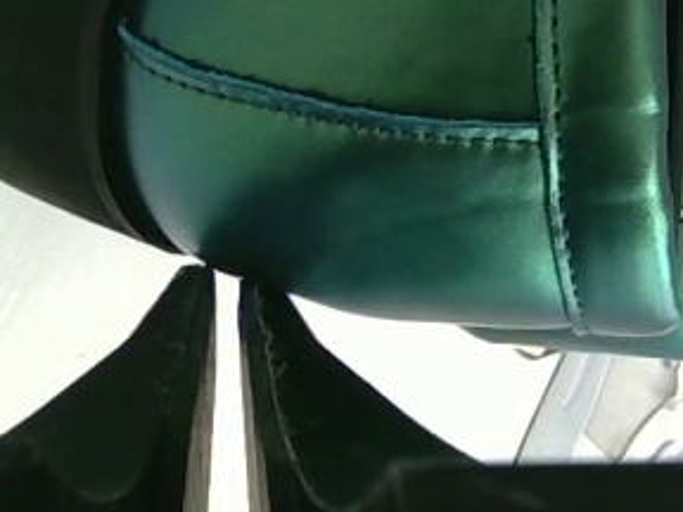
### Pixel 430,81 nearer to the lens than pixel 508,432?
Yes.

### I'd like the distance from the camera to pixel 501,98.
The camera is 3.9 inches from pixel 501,98.

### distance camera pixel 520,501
Somewhere near 1.4 inches.

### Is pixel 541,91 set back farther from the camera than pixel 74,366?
No.

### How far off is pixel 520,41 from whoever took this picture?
I'd say 3.9 inches.

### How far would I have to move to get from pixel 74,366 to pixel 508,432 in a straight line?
Looks like 16.5 inches.

